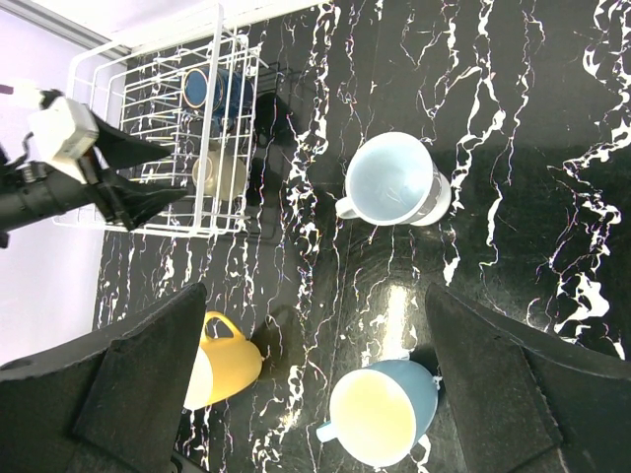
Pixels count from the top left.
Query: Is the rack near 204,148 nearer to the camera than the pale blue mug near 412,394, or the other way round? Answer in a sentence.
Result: In the comparison between the pale blue mug near 412,394 and the rack near 204,148, the closer to the camera is the pale blue mug.
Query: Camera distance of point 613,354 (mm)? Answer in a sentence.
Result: Looking through the camera, point 613,354 is about 329 mm away.
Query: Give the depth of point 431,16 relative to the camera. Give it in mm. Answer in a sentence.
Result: The image puts point 431,16 at a depth of 445 mm.
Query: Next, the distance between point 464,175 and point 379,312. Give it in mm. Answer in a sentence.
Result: Measured in 3D, the distance from point 464,175 to point 379,312 is 181 mm.
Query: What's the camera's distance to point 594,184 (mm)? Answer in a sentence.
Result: Along the camera's viewing axis, point 594,184 is 346 mm out.
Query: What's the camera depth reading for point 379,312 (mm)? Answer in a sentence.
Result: From the viewpoint of this photo, point 379,312 is 453 mm away.
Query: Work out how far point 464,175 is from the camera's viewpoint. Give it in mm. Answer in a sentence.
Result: Point 464,175 is at a depth of 410 mm.
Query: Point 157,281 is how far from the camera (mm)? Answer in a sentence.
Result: Relative to the camera, point 157,281 sits at a depth of 695 mm.
